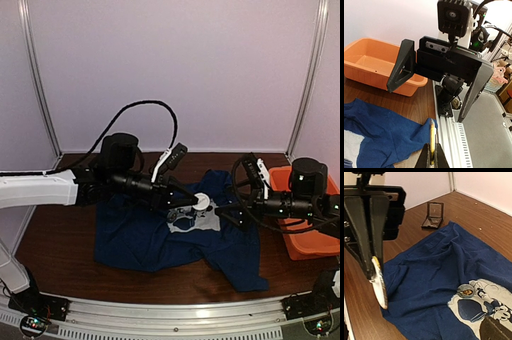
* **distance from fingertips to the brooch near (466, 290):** 0.29 meters.
